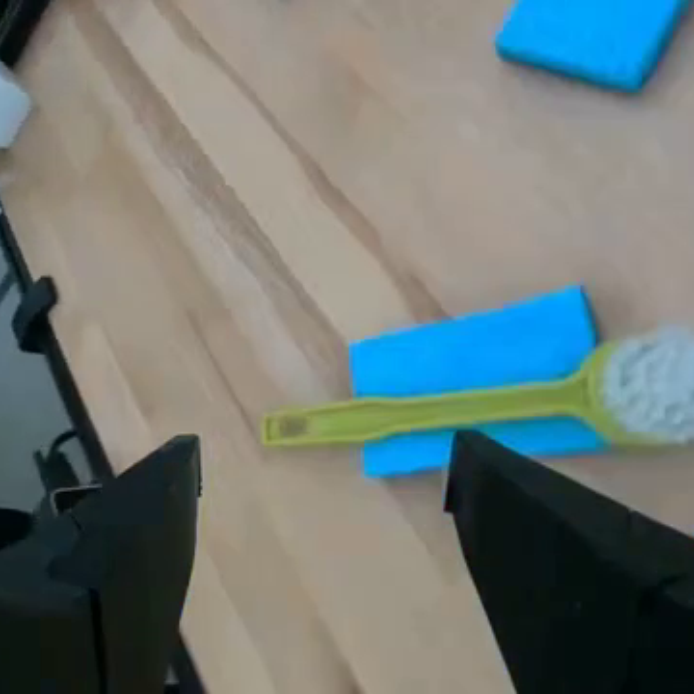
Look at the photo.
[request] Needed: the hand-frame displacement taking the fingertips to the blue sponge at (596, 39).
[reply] right by 120 millimeters, then up by 85 millimeters, then forward by 172 millimeters
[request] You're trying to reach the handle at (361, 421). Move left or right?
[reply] right
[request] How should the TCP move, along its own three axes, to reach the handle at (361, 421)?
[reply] right by 35 millimeters, then down by 72 millimeters, then forward by 157 millimeters
